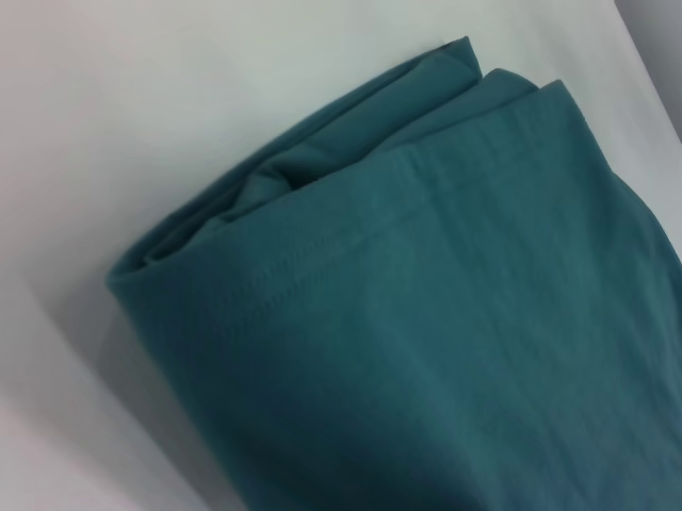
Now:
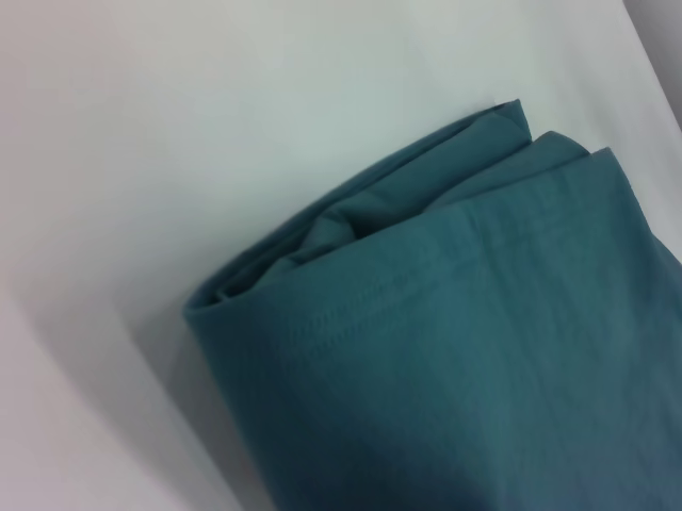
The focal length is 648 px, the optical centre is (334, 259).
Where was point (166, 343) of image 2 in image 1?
[91, 317]
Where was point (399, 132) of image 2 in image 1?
[340, 78]
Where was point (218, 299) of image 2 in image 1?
[145, 264]
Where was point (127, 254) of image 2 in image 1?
[39, 226]
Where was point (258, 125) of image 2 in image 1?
[181, 78]
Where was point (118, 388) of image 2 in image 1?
[39, 367]
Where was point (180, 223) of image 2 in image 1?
[98, 188]
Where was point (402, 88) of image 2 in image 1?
[341, 32]
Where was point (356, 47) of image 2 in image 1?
out of view
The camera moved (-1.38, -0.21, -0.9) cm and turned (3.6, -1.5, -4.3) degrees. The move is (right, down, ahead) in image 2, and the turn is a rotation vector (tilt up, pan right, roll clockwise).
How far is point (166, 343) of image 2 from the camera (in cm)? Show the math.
In image 1: (91, 317)
Lens distortion: small
Without the rotation = (91, 317) rotated by (-3.6, 1.5, 4.3) degrees = (103, 340)
Disparity in x = 103 − 166 = -63 px
Pixels from centre = 103 − 334 = -231 px
Depth = (focal length × move right − pixels from centre × move ahead) ÷ disparity = (648 × (-1.38) − (-231) × (-0.9)) ÷ (-63) = (-894.24 − 207.9) ÷ (-63) = -1102.14 ÷ (-63) = 17.5 cm
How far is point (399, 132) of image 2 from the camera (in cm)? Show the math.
In image 1: (340, 78)
Lens distortion: small
Without the rotation = (340, 78) rotated by (-3.6, 1.5, 4.3) degrees = (369, 123)
Disparity in x = 369 − 399 = -30 px
Pixels from centre = 369 − 334 = 35 px
Depth = (focal length × move right − pixels from centre × move ahead) ÷ disparity = (648 × (-1.38) − 35 × (-0.9)) ÷ (-30) = (-894.24 − (-31.5)) ÷ (-30) = -862.74 ÷ (-30) = 28.8 cm
